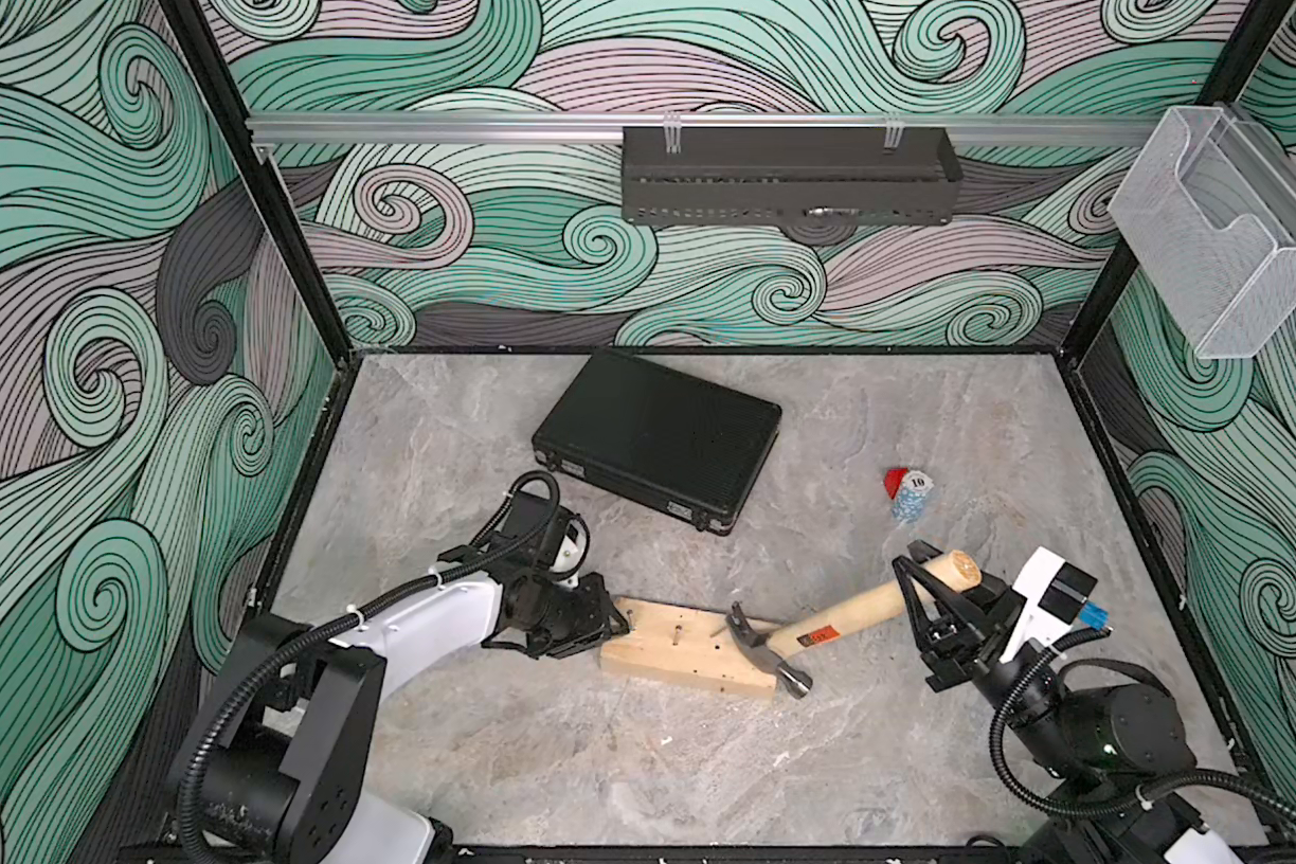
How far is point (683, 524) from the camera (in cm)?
102.0
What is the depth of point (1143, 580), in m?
0.98
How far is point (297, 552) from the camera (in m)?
1.01
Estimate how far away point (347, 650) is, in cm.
47.8
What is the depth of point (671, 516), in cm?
101.7
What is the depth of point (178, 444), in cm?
87.8
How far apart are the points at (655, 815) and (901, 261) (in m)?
0.82
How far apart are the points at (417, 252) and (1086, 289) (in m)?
1.02
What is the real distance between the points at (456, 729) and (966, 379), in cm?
87.5
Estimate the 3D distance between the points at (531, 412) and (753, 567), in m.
0.41
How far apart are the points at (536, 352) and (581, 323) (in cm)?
8.8
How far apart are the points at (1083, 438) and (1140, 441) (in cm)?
7.7
